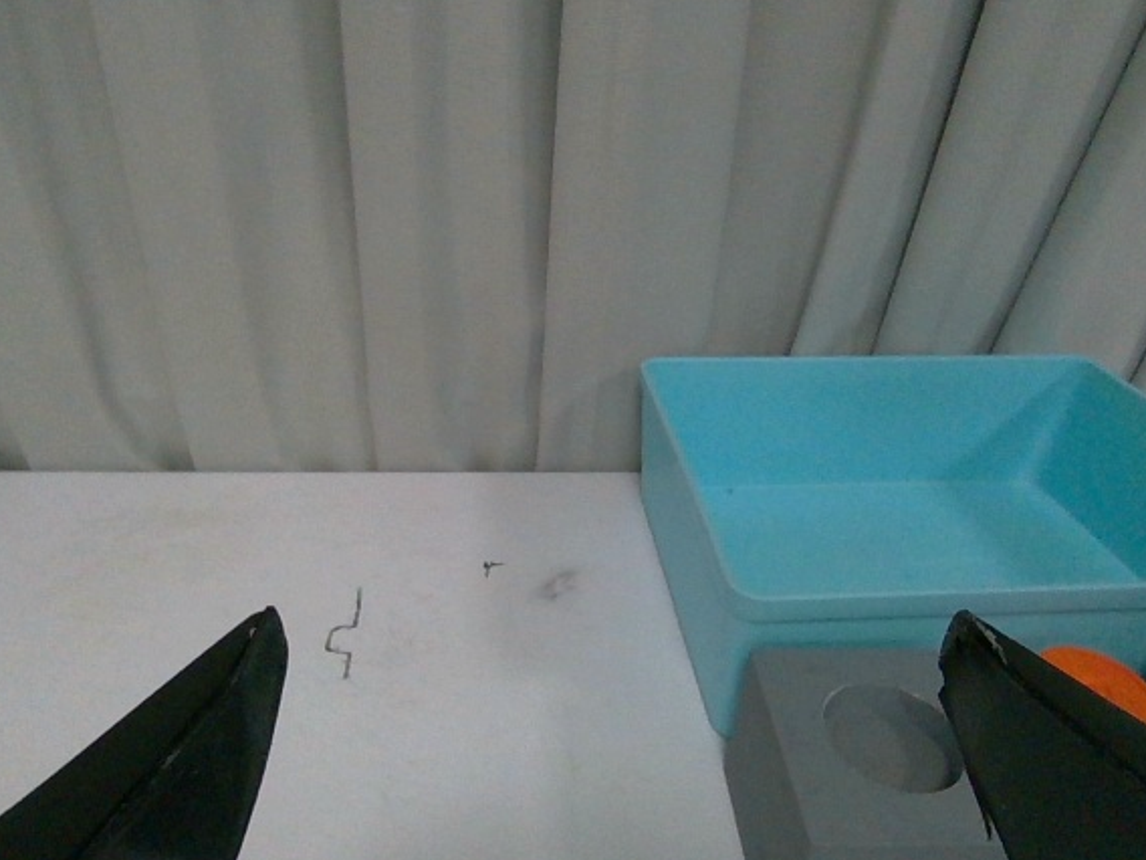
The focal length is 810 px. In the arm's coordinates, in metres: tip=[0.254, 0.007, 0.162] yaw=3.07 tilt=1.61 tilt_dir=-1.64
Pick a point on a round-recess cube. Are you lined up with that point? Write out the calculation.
Round-recess cube: pixel (870, 800)
Going straight down, the gripper lands: below the picture
Offset right in the picture ≈ 0.120 m
Offset up in the picture ≈ 0.112 m
Picture right, in the arm's axes = (cos(yaw), sin(yaw)) = (cos(3.07), sin(3.07)) = (-0.997, 0.072)
Picture up, in the arm's axes = (-sin(yaw), cos(yaw)) = (-0.072, -0.997)
Move = offset right · picture right + offset up · picture up = 0.120 · (-0.997, 0.072) + 0.112 · (-0.072, -0.997) = (-0.128, -0.103) m
New position = tip + move = (0.254, 0.007) + (-0.128, -0.103) = (0.126, -0.096) m
Distance to move = √((-0.128)² + (-0.103)²) = 0.164 m
Lined up (within 0.02 m)? 0.164 ≥ 0.02, so no
